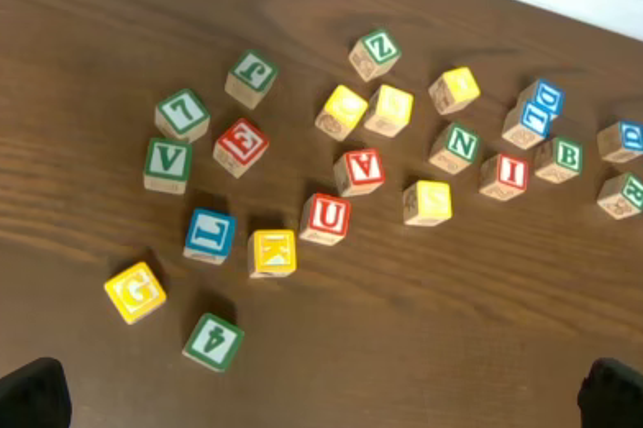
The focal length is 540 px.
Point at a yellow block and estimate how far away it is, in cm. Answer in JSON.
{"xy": [274, 241], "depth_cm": 39.0}
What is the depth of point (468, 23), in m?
0.550
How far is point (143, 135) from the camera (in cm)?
41.5
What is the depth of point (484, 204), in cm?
49.1
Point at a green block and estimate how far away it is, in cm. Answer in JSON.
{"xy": [215, 338], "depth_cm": 35.9}
